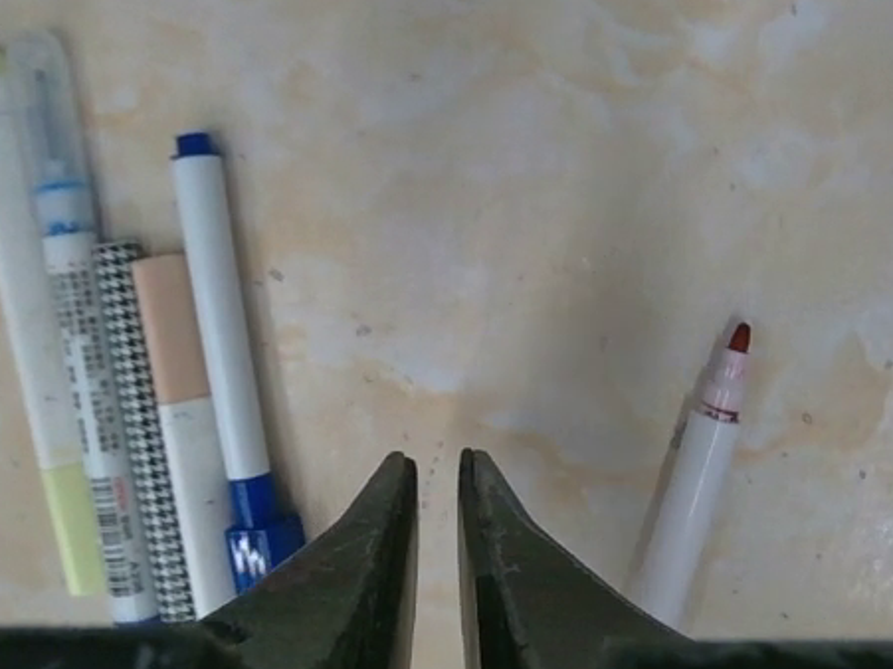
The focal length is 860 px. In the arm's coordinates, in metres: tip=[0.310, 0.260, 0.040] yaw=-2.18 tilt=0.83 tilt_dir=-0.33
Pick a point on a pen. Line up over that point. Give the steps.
Pen: pixel (266, 533)
Going straight down, the gripper lands at: (476, 449)
Error right in the image ≈ -0.042 m
Error up in the image ≈ -0.018 m
Image right, in the arm's axes = (cos(yaw), sin(yaw)) = (cos(-2.18), sin(-2.18)) = (-0.572, -0.820)
Image up, in the arm's axes = (-sin(yaw), cos(yaw)) = (0.820, -0.572)
Move = error right × image right + error up × image up = -0.042 × (-0.572, -0.820) + (-0.018) × (0.820, -0.572) = (0.009, 0.045) m
Target = tip + move = (0.310, 0.260) + (0.009, 0.045) = (0.319, 0.305) m
Distance to move = √(0.009² + 0.045²) = 0.046 m
Lined up already (within 0.02 m)? 0.046 ≥ 0.02, so no
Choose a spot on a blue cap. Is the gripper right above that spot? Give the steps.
Blue cap: pixel (197, 143)
Going straight down, the gripper lands at: (476, 449)
Error right in the image ≈ -0.056 m
Error up in the image ≈ 0.061 m
Image right, in the arm's axes = (cos(yaw), sin(yaw)) = (cos(-2.18), sin(-2.18)) = (-0.572, -0.820)
Image up, in the arm's axes = (-sin(yaw), cos(yaw)) = (0.820, -0.572)
Move = error right × image right + error up × image up = -0.056 × (-0.572, -0.820) + 0.061 × (0.820, -0.572) = (0.082, 0.011) m
Target = tip + move = (0.310, 0.260) + (0.082, 0.011) = (0.392, 0.271) m
Distance to move = √(0.082² + 0.011²) = 0.083 m
Lined up (within 0.02 m)? 0.083 ≥ 0.02, so no
